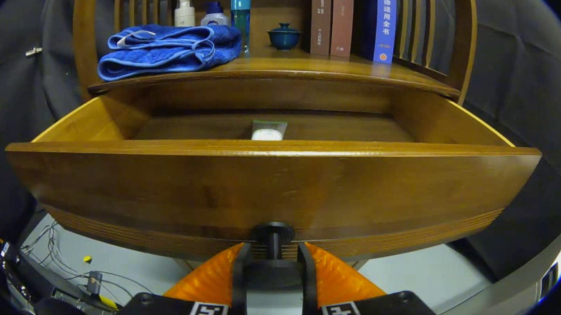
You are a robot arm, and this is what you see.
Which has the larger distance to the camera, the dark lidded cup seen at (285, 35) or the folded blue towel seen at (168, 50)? the dark lidded cup
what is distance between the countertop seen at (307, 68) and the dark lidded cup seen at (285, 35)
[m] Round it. 0.22 metres
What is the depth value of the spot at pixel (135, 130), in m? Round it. 0.33 metres
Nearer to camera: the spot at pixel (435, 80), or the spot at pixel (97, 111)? the spot at pixel (97, 111)
